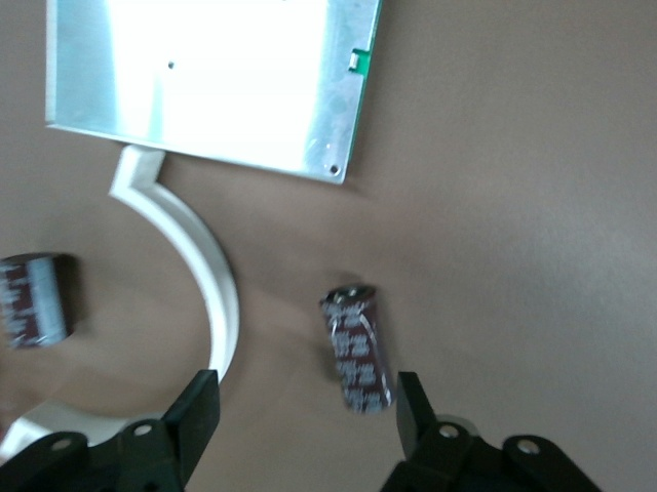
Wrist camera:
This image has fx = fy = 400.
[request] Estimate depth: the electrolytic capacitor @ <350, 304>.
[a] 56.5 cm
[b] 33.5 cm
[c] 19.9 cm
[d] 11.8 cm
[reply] [c] 19.9 cm
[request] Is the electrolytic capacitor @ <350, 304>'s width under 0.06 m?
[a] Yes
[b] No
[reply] [a] Yes
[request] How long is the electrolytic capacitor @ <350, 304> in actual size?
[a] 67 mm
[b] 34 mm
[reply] [a] 67 mm
